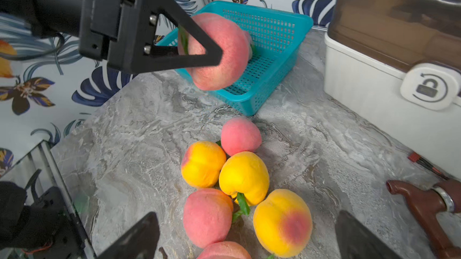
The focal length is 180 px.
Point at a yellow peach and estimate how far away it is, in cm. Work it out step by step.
Position in the image: (282, 224)
Endpoints: (262, 245), (305, 202)
Apparent size = √((305 - 262)² + (245 - 202)²) = 61 px
True size ≈ 7.6 cm
Depth = focal length × true size / apparent size = 180 × 7.6 / 61 = 22.4 cm
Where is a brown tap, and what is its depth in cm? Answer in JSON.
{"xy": [433, 207], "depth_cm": 23.9}
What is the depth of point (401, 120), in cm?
27.5
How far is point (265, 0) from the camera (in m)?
0.635
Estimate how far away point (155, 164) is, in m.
0.406
